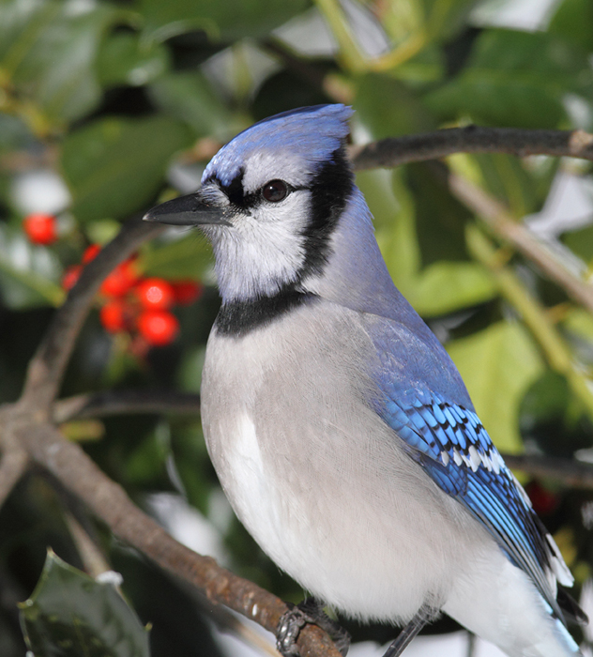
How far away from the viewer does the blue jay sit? The range from the camera to the blue jay is 33.4 cm.
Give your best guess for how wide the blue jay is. The real-world width of the blue jay is close to 7.3 cm.
